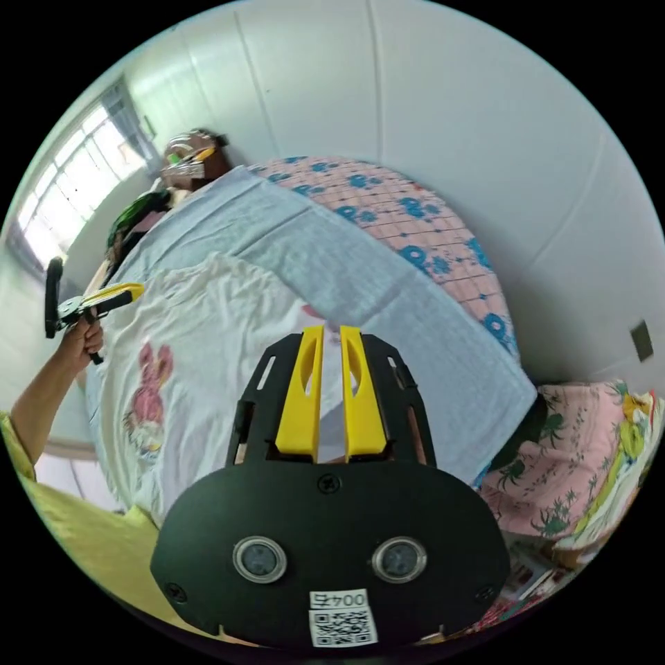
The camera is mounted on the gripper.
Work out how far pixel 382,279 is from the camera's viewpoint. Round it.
11 in

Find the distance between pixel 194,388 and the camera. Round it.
10 in

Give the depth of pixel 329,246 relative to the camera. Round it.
13 in

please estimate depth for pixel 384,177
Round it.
16 in

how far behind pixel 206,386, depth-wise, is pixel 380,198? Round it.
4 in

